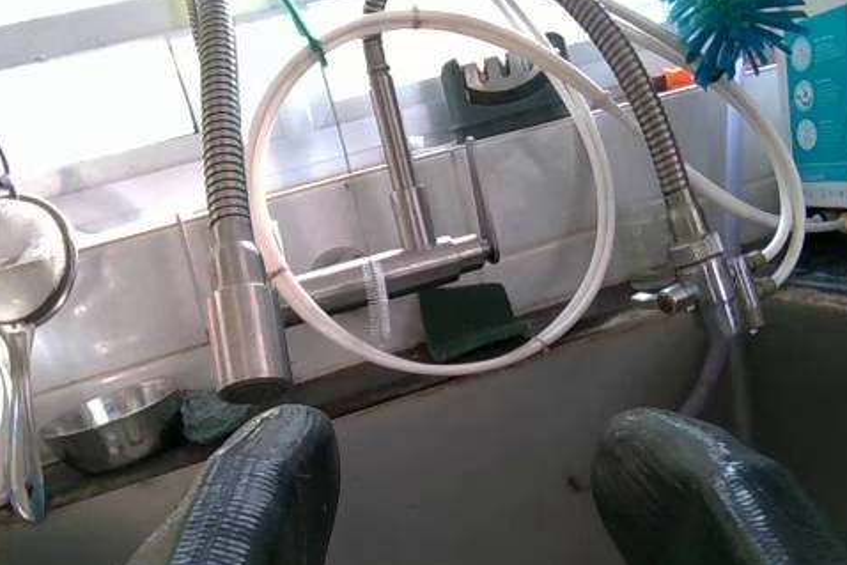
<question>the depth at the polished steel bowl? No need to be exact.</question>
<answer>It's about 41 cm away.</answer>
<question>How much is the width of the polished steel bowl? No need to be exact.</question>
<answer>7 cm wide.</answer>
